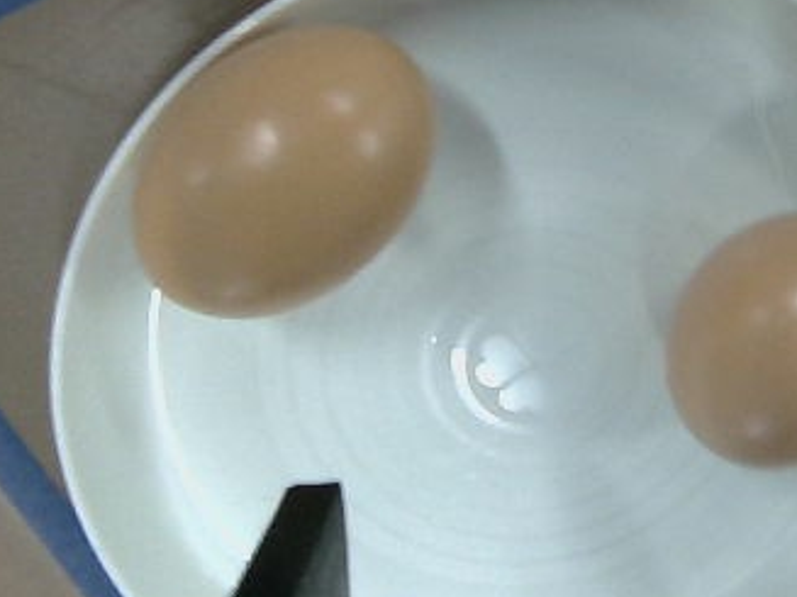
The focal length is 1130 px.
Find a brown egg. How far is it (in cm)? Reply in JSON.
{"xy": [281, 169], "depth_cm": 18.1}
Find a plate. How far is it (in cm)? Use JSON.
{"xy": [569, 571], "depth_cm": 25.3}
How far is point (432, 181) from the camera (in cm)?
21.9
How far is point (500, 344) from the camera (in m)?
0.233
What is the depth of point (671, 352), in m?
0.226
